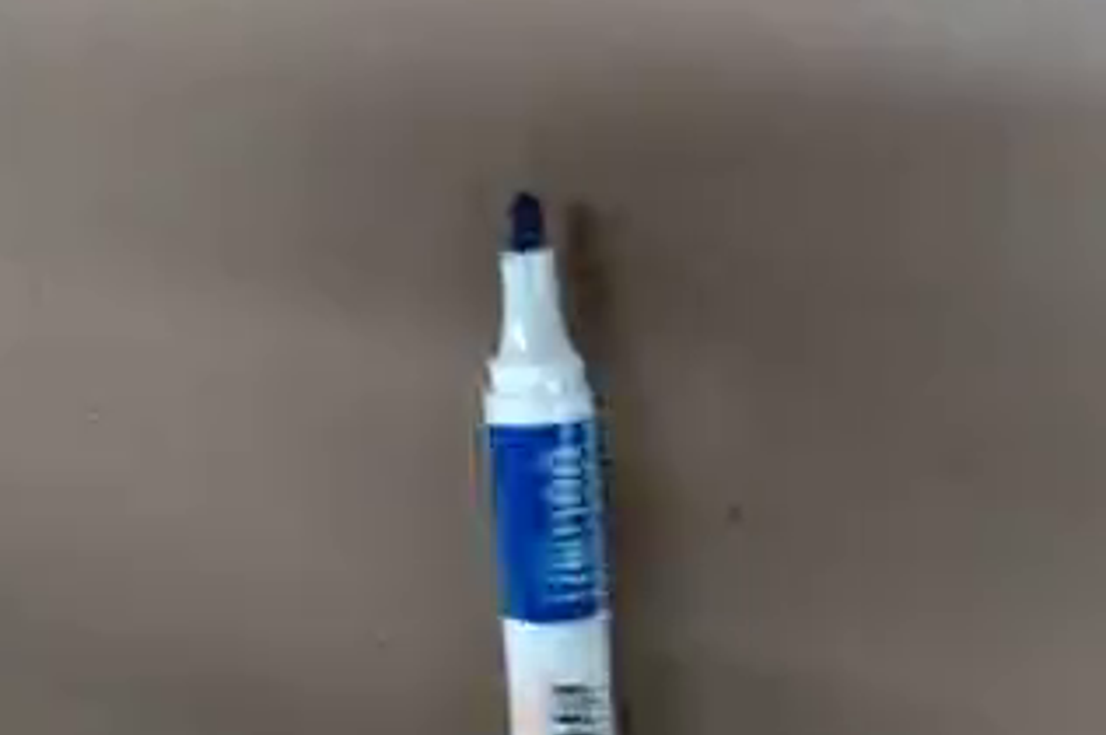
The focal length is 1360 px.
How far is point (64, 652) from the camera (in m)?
0.23
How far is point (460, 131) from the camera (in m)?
0.19
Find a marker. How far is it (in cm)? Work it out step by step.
Position in the image: (551, 652)
Endpoints: (506, 650), (611, 641)
Apparent span = √((611 − 506)² + (650 − 641)²) = 105 px
Physical span ≈ 1.5 cm
Depth = focal length × physical span / apparent span = 1360 × 1.5 / 105 = 19.4 cm
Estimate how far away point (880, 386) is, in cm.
17.9
